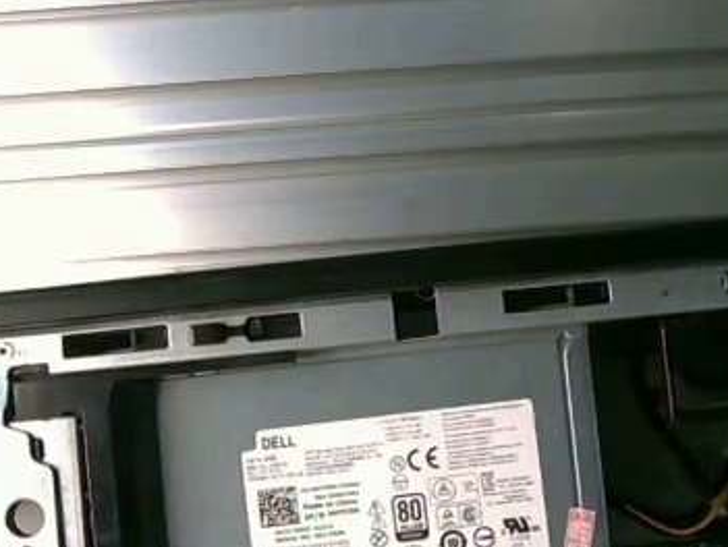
The labelled power supply at column 347, row 510 — depth?
21.0cm
How far does the camera sit from the ribbed table at column 453, row 71?
39.0cm
Compute the depth of the surface at column 260, row 355 in camera coordinates.
21.1cm
Compared with the surface at column 308, row 496, is the surface at column 689, row 94 farther from the camera? Answer yes or no.
Yes
What's the camera depth reading for the surface at column 339, row 46?
39.8cm
What distance is the surface at column 542, row 117 from the camera at?
38.2cm
how far is the ribbed table at column 453, row 71 from the labelled power supply at column 347, row 510 in real life
24.1cm
Please tell me the depth of the surface at column 102, row 137 as seen from the camera.
40.2cm
